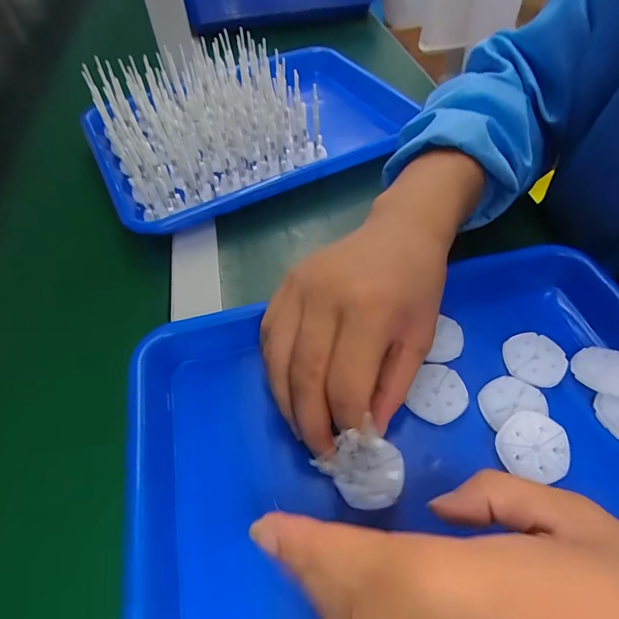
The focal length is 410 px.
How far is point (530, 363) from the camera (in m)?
0.264
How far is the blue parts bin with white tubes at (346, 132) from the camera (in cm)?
42.9
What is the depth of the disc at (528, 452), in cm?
22.9
